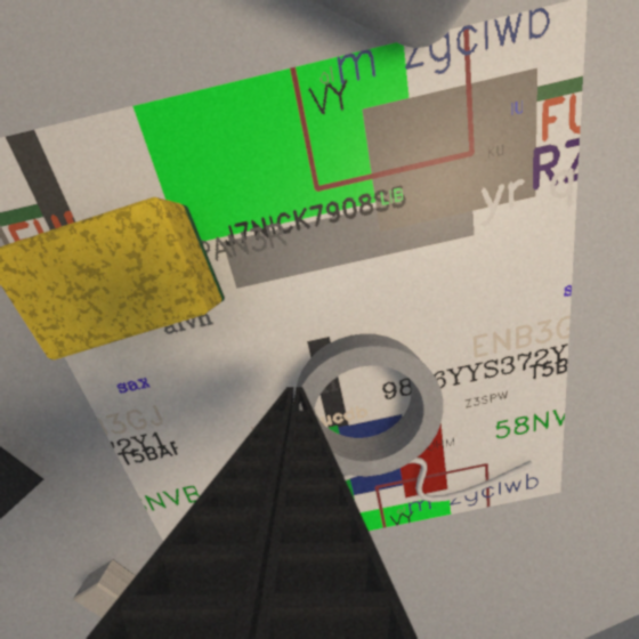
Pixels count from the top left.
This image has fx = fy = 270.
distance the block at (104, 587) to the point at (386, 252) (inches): 14
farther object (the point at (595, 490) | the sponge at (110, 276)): point at (595, 490)
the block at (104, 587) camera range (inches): 9
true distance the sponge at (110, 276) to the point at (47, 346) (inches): 2
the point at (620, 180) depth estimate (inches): 7
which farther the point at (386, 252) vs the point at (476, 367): point at (476, 367)
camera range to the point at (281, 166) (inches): 6
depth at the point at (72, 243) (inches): 5
